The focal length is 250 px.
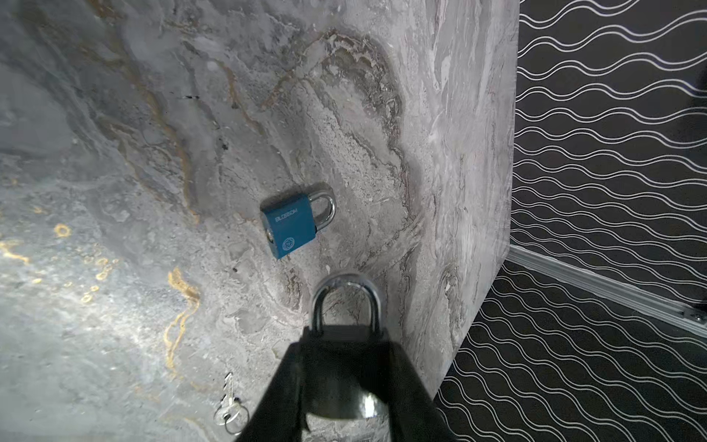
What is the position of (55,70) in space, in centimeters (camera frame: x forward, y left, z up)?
(10.0, 11.8, 5.1)

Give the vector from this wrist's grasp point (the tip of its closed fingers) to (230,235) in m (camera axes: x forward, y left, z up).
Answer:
(0.071, 0.078, 0.033)

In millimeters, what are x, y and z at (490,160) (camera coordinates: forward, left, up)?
(459, -267, 82)

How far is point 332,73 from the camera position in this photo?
0.611ft

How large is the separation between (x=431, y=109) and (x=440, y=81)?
3.1cm

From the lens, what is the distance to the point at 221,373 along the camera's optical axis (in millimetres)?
188

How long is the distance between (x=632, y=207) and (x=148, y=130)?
0.782 meters

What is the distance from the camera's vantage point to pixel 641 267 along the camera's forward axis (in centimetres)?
57.2

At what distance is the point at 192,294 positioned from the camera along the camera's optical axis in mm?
158

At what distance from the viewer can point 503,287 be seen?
2.482ft

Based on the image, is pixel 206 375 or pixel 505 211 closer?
pixel 206 375

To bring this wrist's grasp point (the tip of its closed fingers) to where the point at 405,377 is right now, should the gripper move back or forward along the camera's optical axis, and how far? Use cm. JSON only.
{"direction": "back", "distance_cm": 2.0}

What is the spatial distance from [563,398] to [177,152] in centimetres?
83.0

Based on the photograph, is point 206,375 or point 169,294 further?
point 206,375

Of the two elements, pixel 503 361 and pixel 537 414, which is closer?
pixel 537 414

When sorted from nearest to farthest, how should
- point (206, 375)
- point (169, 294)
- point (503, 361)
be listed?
point (169, 294) < point (206, 375) < point (503, 361)

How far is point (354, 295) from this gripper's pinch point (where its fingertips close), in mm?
189

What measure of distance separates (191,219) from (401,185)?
210mm

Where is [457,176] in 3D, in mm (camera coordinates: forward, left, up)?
(379, -168, 44)

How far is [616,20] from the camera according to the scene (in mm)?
355

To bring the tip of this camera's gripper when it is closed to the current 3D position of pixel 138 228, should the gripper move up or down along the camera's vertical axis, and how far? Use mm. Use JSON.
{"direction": "up", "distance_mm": 40}

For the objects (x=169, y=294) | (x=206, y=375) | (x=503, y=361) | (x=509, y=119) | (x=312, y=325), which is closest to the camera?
(x=312, y=325)

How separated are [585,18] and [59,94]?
1.951 ft

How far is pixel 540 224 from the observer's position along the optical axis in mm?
671

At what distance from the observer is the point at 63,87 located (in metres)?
0.102

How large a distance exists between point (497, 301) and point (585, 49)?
60.8 centimetres

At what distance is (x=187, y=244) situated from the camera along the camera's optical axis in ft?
0.488
